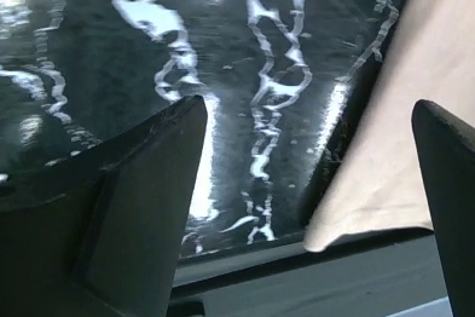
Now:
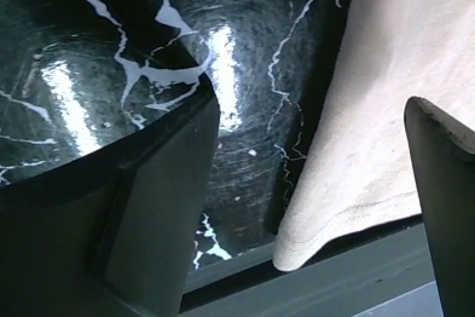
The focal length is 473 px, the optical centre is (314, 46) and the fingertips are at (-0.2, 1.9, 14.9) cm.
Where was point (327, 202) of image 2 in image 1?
[350, 196]
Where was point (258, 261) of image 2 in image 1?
[286, 254]
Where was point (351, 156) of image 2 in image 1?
[371, 161]
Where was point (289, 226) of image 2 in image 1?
[322, 211]
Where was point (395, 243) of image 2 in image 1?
[386, 257]
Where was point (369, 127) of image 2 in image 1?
[385, 141]
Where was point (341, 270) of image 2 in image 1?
[342, 275]
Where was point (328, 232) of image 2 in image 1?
[344, 225]
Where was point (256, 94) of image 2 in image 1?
[323, 109]
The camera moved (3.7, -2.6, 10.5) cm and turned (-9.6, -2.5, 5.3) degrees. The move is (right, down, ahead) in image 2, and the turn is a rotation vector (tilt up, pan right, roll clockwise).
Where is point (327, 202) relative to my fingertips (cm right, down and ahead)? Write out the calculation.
In image 1: (350, 196)
Lens distortion: small
With the camera's turn undone = (350, 196) rotated by (9.6, 2.5, -5.3) degrees = (379, 108)
Shift in y = 108 - 202 = -94 px
Pixels from centre = 108 - 46 = 62 px
Depth = (focal length × move down - pixels from centre × move ahead) / shift = (473 × (-2.6) - 62 × 10.5) / (-94) = (-1229.8 - 651) / (-94) = -1880.8 / (-94) = 20.0 cm
Right of the camera = (x - centre x) × depth / focal length = (327 - 314) × 20.0 / 473 = 0.5 cm
Down from the camera = (y - centre y) × depth / focal length = (202 - 46) × 20.0 / 473 = 6.6 cm
Offset = (right, down, depth) - fingertips = (0.5, 6.6, 20.0) - (-0.2, 1.9, 14.9) = (0.7, 4.7, 5.1) cm
If I closed now, would that point be between the fingertips? no
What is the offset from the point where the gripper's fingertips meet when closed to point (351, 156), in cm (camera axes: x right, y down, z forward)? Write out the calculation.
In image 1: (371, 161)
Lens distortion: small
With the camera's turn undone = (371, 161) rotated by (9.6, 2.5, -5.3) degrees = (397, 74)
Shift in y = 74 - 156 = -82 px
Pixels from centre = 74 - 46 = 28 px
Depth = (focal length × move down - pixels from centre × move ahead) / shift = (473 × (-2.6) - 28 × 10.5) / (-82) = (-1229.8 - 294) / (-82) = -1523.8 / (-82) = 18.6 cm
Right of the camera = (x - centre x) × depth / focal length = (351 - 314) × 18.6 / 473 = 1.5 cm
Down from the camera = (y - centre y) × depth / focal length = (156 - 46) × 18.6 / 473 = 4.3 cm
Offset = (right, down, depth) - fingertips = (1.5, 4.3, 18.6) - (-0.2, 1.9, 14.9) = (1.7, 2.4, 3.7) cm
If I closed now, would that point be between the fingertips? no
